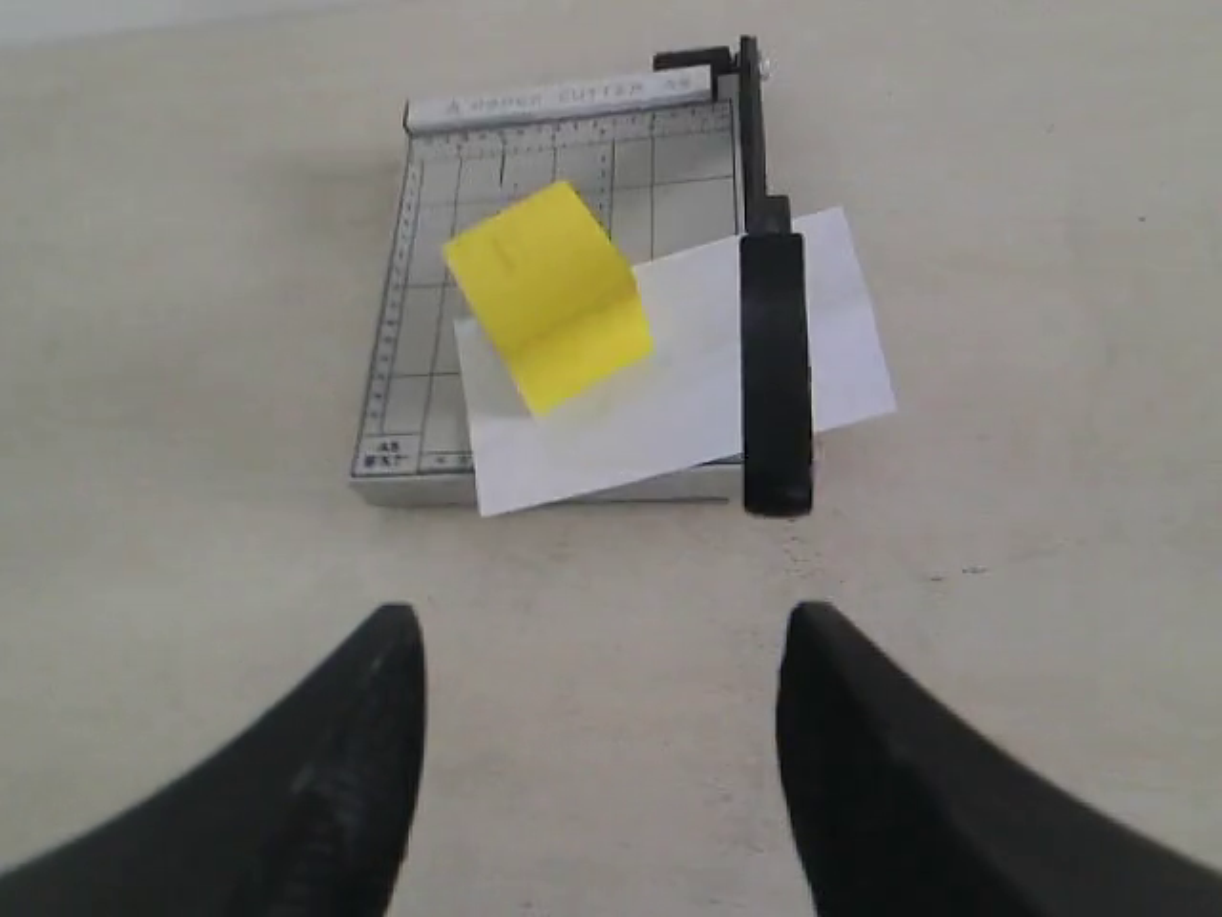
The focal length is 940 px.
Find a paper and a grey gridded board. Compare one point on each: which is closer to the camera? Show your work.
Paper: pixel (548, 287), depth ~ 36.6 cm
Grey gridded board: pixel (655, 172), depth ~ 46.2 cm
Depths: 36.6 < 46.2
Closer: paper
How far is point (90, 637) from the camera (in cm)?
44.6
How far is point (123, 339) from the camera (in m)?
0.53
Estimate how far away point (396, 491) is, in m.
0.42
